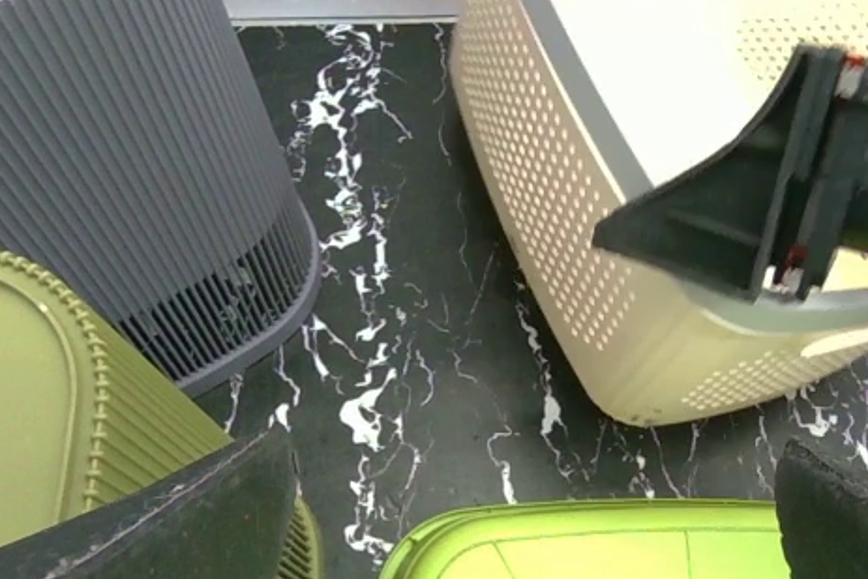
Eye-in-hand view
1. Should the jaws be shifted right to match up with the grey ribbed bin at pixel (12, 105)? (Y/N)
N.
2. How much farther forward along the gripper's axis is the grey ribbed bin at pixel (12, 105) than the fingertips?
17.8 centimeters.
